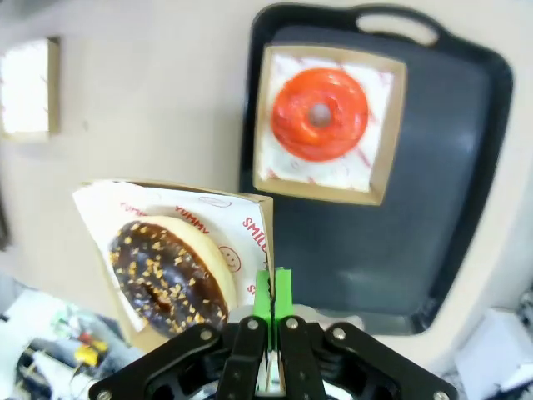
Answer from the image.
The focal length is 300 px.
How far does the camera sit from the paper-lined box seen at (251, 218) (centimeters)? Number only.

14.3

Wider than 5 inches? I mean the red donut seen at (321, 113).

No.

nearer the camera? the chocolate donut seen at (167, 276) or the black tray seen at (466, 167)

chocolate donut

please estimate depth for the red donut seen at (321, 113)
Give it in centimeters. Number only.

26.6

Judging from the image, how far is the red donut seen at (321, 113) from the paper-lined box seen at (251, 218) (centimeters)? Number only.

16.3

